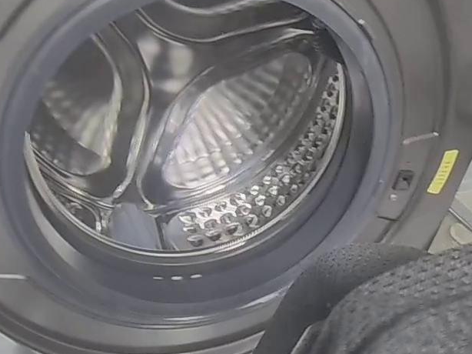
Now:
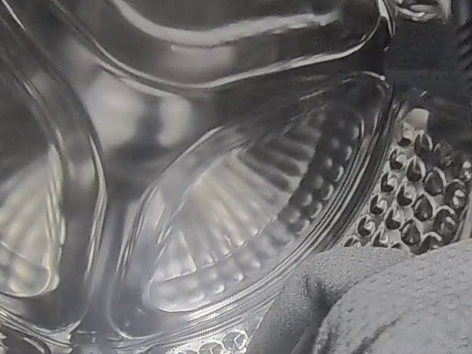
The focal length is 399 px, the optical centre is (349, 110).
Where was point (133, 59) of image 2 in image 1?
[166, 23]
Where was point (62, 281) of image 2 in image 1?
[112, 163]
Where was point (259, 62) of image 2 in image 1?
[242, 25]
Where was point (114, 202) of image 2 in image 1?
[149, 111]
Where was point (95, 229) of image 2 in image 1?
[137, 131]
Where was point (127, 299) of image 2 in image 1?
[153, 178]
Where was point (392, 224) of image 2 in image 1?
[326, 133]
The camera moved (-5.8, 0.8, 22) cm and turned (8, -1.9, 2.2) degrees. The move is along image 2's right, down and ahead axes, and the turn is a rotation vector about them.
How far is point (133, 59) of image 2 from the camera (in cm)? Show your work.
Same point in image 1: (166, 23)
Lens distortion: too large to triangulate
Depth by eye ≈ 27.9 cm
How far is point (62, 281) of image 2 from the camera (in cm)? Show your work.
Same point in image 1: (112, 163)
Lens distortion: too large to triangulate
Depth by eye ≈ 29.9 cm
